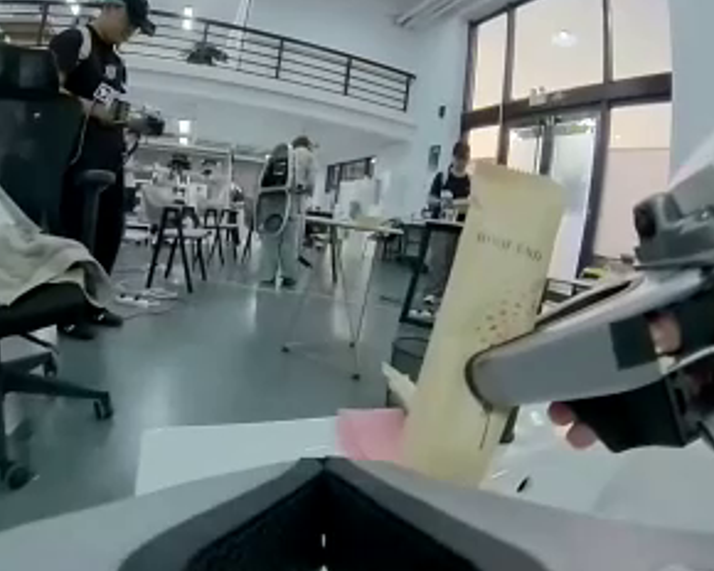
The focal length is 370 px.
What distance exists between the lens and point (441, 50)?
551.9cm

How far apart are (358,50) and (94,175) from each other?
6061 millimetres

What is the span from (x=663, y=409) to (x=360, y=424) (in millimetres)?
261

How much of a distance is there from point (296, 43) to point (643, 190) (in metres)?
5.101

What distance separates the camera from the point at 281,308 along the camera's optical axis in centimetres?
253.6

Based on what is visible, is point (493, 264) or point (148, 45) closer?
point (493, 264)

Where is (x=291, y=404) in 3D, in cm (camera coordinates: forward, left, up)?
(130.9, 23.5, -43.8)

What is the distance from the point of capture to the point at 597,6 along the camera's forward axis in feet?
11.674

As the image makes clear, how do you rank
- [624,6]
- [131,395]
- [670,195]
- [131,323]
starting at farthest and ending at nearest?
[624,6] > [131,323] > [131,395] > [670,195]

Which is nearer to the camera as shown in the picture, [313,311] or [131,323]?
[131,323]

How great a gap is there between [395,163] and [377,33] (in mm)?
2290

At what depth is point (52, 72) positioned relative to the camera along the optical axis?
861 millimetres

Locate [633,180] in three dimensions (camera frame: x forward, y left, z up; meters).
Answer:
(3.508, -3.044, 1.128)

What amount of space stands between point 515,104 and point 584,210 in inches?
74.59

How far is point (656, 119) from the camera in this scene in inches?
126.66

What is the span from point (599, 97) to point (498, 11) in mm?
2503

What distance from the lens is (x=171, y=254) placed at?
2836mm

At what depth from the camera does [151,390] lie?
1.194m

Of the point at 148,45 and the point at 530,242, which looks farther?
the point at 148,45

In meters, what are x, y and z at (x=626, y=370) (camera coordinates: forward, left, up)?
(0.120, -0.099, -0.031)

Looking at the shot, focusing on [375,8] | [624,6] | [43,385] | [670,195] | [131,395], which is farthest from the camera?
[375,8]

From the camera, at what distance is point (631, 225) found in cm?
354.7

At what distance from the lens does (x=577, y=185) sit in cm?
410.4
